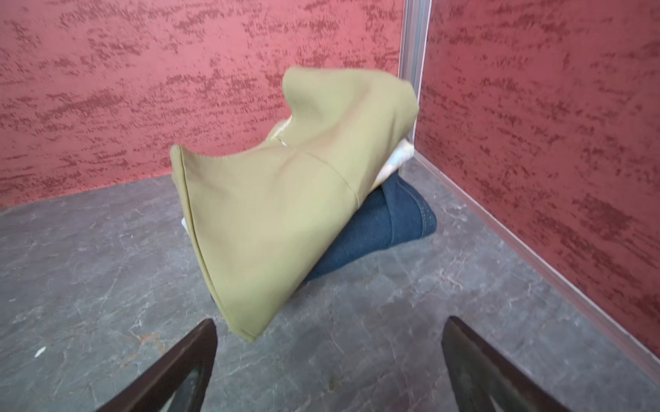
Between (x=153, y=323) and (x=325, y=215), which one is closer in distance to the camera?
(x=325, y=215)

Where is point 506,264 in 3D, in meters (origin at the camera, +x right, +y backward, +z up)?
(0.173, -0.221, -0.057)

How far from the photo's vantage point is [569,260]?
249mm

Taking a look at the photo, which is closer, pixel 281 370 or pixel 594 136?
pixel 281 370

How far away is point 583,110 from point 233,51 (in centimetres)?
43.5

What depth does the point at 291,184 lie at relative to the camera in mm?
180

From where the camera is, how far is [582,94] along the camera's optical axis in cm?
20.9

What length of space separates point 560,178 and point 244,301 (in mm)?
320

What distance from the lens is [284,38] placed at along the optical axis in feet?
1.22

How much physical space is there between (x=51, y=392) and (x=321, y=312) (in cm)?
21.3

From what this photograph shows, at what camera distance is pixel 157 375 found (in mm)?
66

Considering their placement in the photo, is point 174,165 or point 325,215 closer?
point 325,215

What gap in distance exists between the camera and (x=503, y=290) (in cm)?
20.2

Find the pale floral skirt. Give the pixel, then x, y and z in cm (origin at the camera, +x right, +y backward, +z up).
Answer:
[396,162], at (7.3, -24.0, 3.6)

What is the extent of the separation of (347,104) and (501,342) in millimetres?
220

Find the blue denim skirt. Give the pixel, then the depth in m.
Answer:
(386,220), 0.221 m

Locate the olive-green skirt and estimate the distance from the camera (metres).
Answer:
(286, 199), 0.176 metres

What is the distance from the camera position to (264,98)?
41.4 cm

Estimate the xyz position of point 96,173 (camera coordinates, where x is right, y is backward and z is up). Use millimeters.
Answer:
(-418, -422, 46)

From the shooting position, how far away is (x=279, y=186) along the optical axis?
0.632ft
